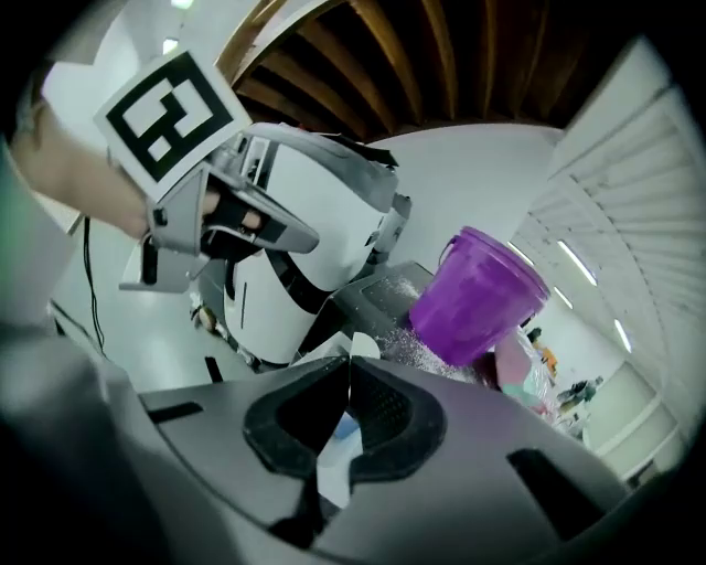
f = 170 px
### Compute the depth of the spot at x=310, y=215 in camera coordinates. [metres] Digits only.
0.382

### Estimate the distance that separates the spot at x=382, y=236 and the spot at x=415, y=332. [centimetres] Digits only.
91.3

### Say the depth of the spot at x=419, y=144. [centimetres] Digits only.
118.8

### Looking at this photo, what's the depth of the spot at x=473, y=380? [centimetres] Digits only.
19.9

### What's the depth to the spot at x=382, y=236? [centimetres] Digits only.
107.2

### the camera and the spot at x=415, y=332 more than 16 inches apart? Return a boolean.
false

